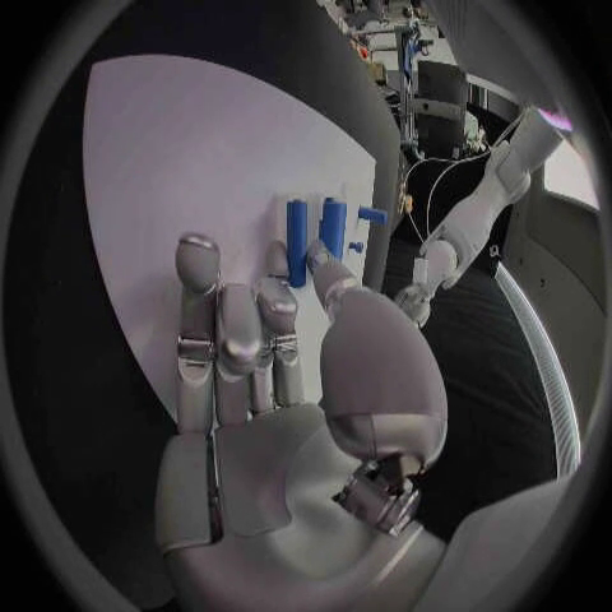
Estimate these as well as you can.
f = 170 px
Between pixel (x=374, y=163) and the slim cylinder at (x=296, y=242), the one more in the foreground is the slim cylinder at (x=296, y=242).
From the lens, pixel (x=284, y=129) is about 0.100 meters away.
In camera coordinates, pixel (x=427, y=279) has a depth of 0.347 meters.
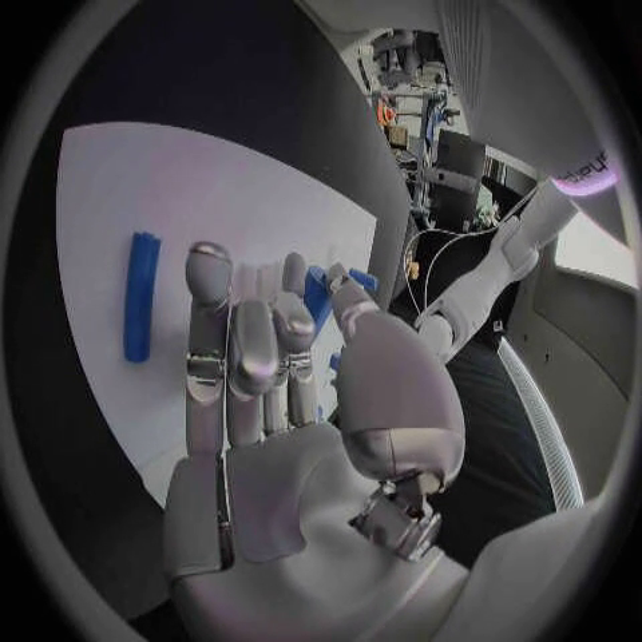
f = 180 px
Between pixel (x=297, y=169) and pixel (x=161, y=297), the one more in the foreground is pixel (x=161, y=297).
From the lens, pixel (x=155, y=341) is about 0.080 meters away.
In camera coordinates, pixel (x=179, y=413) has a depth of 0.103 meters.
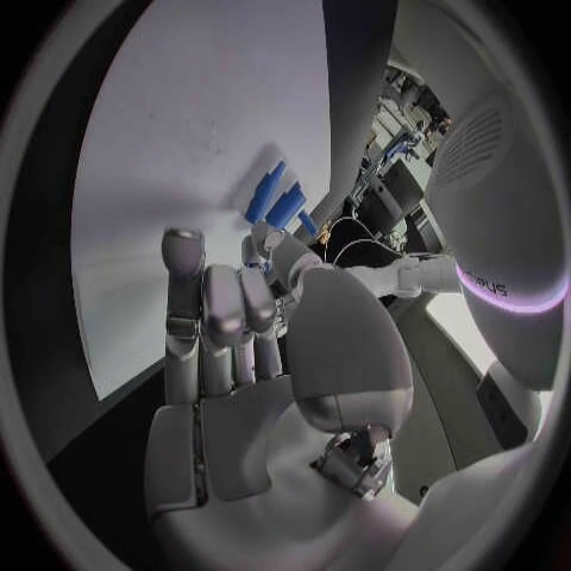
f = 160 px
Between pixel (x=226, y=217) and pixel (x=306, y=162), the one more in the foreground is pixel (x=226, y=217).
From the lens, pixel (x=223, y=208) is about 0.121 meters away.
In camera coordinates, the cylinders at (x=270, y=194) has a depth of 0.118 meters.
